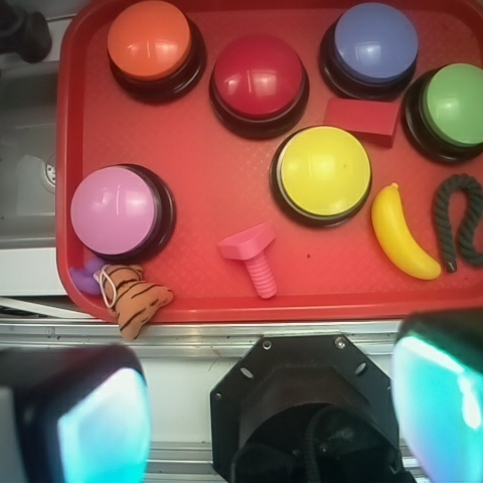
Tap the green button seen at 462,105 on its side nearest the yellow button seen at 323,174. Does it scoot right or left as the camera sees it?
right
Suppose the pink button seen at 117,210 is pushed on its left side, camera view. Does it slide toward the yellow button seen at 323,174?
yes
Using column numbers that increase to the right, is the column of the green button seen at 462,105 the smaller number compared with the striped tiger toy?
no
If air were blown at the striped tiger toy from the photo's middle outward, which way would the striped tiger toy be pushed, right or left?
left
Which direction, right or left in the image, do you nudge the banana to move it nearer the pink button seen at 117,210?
left
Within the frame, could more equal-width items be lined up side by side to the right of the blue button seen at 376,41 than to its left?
no
